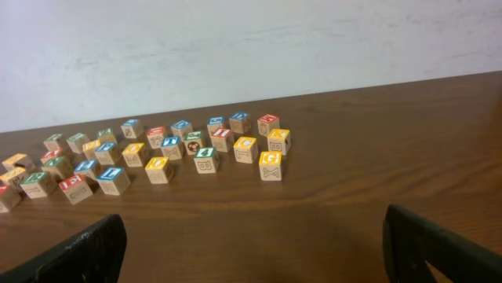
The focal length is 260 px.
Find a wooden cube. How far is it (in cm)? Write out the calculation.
Location: (246, 145)
Edge pixels: (245, 137), (245, 162)
Apparent size = 162 - 137 = 25 px
Actual size ~ 4.0 cm
Distance from the camera = focal length * actual size / apparent size = 260 * 4.0 / 25 = 41.6 cm
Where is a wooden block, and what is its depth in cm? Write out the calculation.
Location: (39, 185)
Edge pixels: (30, 175), (47, 194)
Apparent size = sqrt((47 - 30)**2 + (194 - 175)**2) = 25 px
Actual size ~ 4.2 cm
Distance from the camera = focal length * actual size / apparent size = 260 * 4.2 / 25 = 43.7 cm
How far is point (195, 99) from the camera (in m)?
0.621
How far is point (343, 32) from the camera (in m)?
0.530
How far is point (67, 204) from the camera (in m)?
0.384
